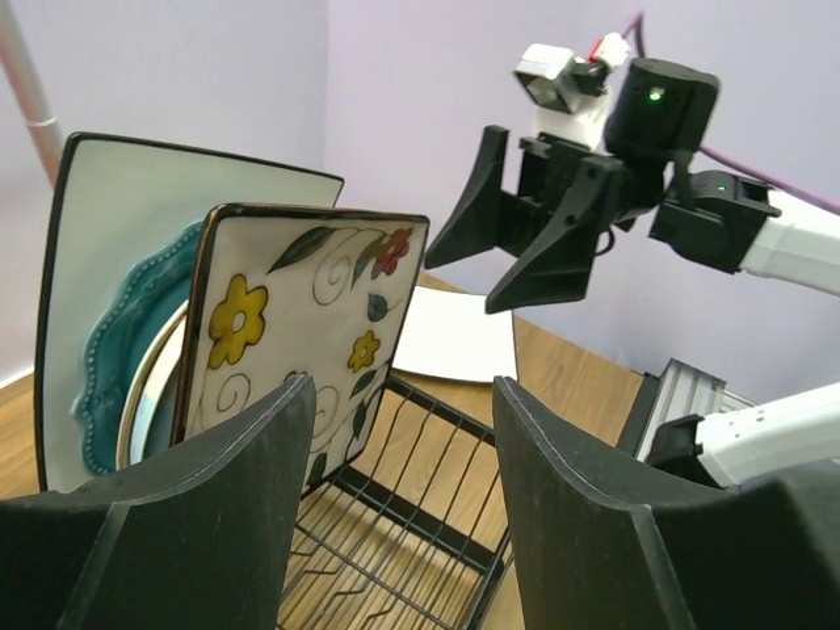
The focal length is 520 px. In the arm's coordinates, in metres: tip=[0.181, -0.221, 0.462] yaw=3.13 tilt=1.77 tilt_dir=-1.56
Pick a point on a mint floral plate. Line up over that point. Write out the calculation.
Mint floral plate: pixel (302, 289)
Where the gripper would land: below the picture
Gap right in the picture ~ -0.054 m
Gap up in the picture ~ 0.132 m
Picture right, in the arm's axes = (cos(yaw), sin(yaw)) = (cos(3.13), sin(3.13)) = (-1.000, 0.012)
Picture up, in the arm's axes = (-sin(yaw), cos(yaw)) = (-0.012, -1.000)
Move = gap right * picture right + gap up * picture up = -0.054 * (-1.000, 0.012) + 0.132 * (-0.012, -1.000) = (0.052, -0.133) m
Goal = tip + move = (0.181, -0.221) + (0.052, -0.133) = (0.233, -0.354) m
Length of the move = sqrt(0.052**2 + (-0.133)**2) = 0.143 m
Lined up to begin with (within 0.02 m)? 0.143 >= 0.02, so no
